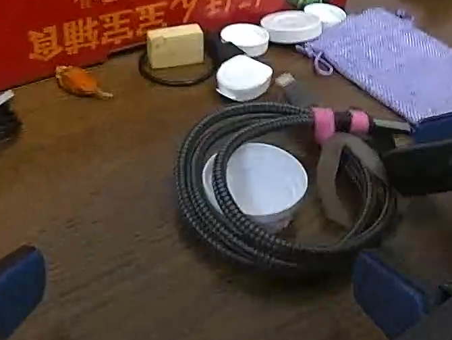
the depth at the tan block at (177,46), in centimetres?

Maybe 29.0 centimetres.

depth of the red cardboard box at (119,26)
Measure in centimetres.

That's 29.0 centimetres.

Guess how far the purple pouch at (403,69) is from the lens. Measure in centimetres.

Around 29.2 centimetres.

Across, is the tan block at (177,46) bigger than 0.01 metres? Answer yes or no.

Yes

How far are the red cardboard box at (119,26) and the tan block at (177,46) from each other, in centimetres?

It's about 3.6 centimetres.

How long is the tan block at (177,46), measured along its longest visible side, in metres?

Around 0.035 metres, longest side.

